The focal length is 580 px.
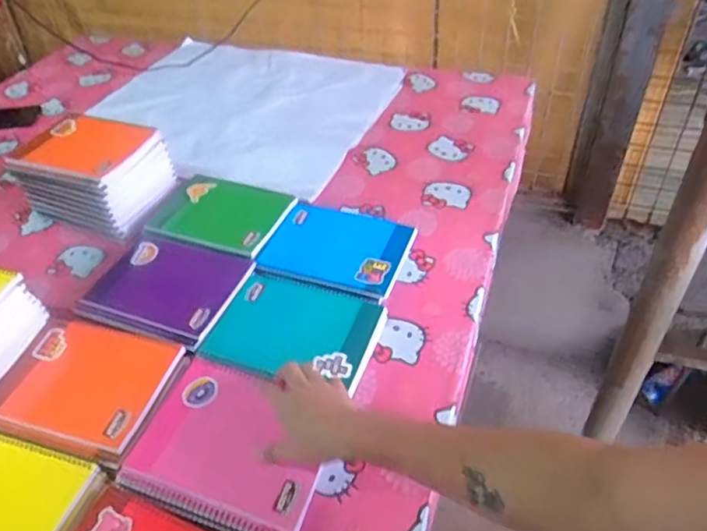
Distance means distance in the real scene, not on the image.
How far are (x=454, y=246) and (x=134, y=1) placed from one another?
124.4cm

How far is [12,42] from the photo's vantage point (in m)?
1.787

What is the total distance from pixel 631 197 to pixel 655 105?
0.819 feet

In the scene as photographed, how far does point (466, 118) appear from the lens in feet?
3.823

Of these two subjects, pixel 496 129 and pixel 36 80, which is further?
pixel 36 80

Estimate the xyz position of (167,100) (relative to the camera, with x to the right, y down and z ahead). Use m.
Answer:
(-0.408, -0.362, 1.243)

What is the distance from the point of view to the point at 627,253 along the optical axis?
1.506 m

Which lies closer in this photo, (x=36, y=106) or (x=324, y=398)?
(x=324, y=398)

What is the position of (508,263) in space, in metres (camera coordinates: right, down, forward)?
(0.436, -0.007, 1.634)

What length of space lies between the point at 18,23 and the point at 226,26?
706 millimetres

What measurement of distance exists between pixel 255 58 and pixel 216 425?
1083 millimetres

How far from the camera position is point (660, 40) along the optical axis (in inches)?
48.96

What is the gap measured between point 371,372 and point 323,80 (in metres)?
0.800

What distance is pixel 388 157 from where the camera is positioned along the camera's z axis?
1.061 m

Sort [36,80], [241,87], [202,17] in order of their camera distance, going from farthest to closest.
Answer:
[202,17]
[36,80]
[241,87]

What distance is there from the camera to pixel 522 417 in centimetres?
167.7

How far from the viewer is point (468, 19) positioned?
51.22 inches

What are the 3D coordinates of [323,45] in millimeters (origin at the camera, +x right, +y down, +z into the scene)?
(-76, -553, 1434)

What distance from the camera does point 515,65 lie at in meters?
1.404

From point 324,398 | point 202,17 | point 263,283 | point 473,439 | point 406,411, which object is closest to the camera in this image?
point 473,439

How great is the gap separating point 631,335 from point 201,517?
0.726 m

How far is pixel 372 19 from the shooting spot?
137.1 cm

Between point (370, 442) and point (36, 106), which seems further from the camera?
point (36, 106)
